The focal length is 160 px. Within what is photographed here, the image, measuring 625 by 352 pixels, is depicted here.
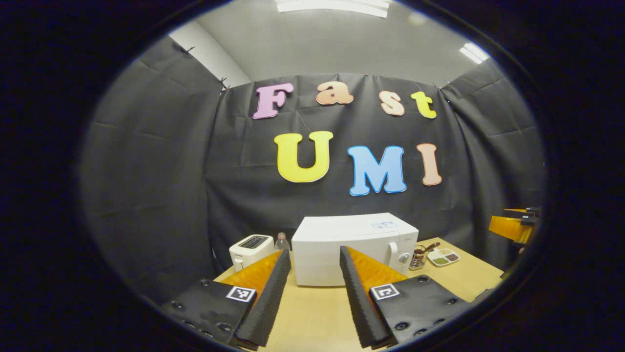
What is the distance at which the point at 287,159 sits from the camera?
0.883 metres

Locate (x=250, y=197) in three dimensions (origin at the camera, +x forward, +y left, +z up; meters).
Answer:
(0.873, 0.368, -0.127)

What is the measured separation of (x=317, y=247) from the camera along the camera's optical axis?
1.491 ft

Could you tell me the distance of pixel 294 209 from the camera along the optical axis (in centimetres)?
86.5

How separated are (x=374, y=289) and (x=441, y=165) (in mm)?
1166

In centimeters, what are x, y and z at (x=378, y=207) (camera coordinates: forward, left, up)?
(84.4, -38.8, -18.7)

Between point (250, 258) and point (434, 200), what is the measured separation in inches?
43.68

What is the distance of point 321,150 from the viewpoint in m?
0.879

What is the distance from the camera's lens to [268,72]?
1950 millimetres

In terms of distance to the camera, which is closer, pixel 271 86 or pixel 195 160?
pixel 195 160

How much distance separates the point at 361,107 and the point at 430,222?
991 mm

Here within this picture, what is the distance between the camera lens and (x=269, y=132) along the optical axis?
923mm

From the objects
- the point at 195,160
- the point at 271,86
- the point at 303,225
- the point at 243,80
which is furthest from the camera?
the point at 243,80

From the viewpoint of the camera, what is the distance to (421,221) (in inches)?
31.17

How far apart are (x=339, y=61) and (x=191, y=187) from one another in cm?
254.4

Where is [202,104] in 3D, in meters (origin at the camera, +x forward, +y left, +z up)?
(0.783, 0.775, 0.601)

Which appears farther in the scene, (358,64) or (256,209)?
(358,64)

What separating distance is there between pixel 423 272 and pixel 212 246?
130.2 cm

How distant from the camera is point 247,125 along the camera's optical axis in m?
0.945

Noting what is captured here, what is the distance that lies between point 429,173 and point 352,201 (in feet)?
1.898

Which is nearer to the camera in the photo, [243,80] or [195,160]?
[195,160]

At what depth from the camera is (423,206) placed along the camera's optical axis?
31.63 inches

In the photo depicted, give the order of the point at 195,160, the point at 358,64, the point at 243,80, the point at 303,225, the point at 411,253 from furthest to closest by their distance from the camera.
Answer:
1. the point at 243,80
2. the point at 358,64
3. the point at 195,160
4. the point at 303,225
5. the point at 411,253
